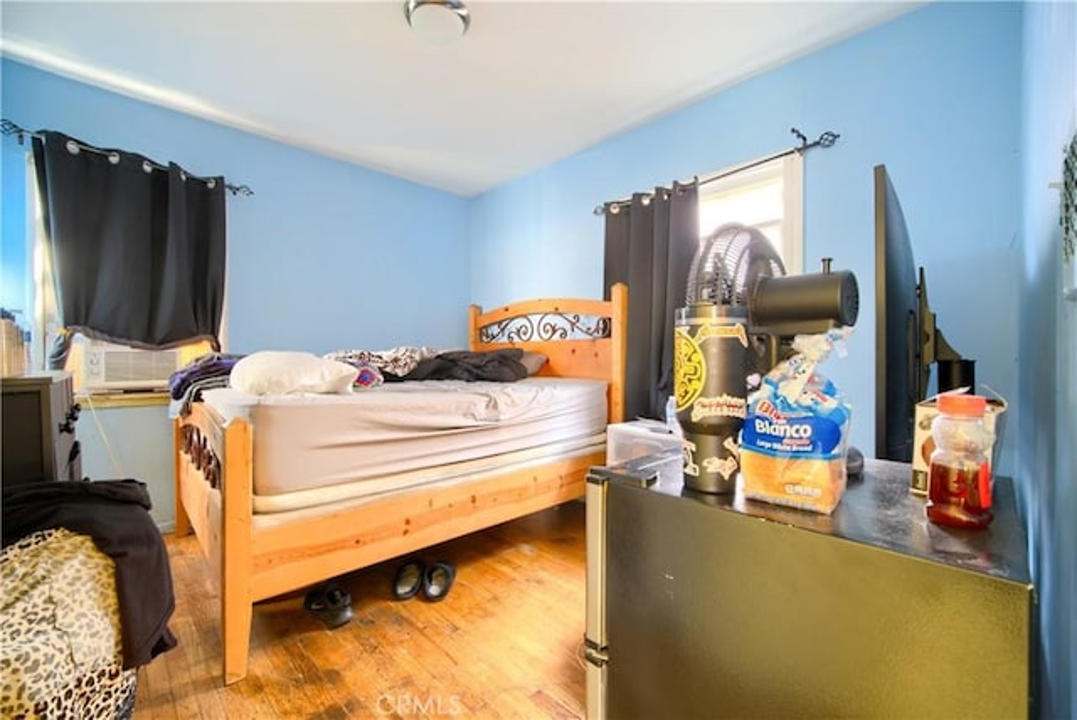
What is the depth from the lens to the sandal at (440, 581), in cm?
186.0
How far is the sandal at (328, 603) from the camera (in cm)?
166.6
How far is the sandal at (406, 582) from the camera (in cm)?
185.0
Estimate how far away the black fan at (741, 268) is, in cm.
81.4
